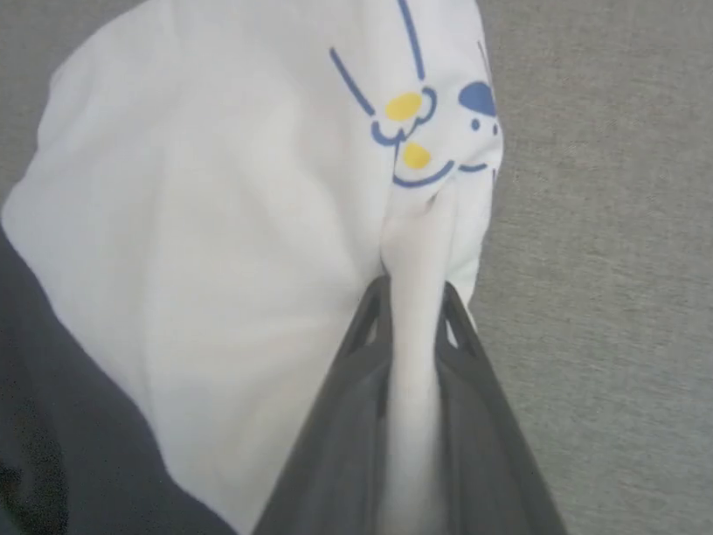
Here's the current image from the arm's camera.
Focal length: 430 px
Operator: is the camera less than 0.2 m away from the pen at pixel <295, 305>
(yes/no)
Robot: I don't see any pen in this image.
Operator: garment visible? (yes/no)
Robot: yes
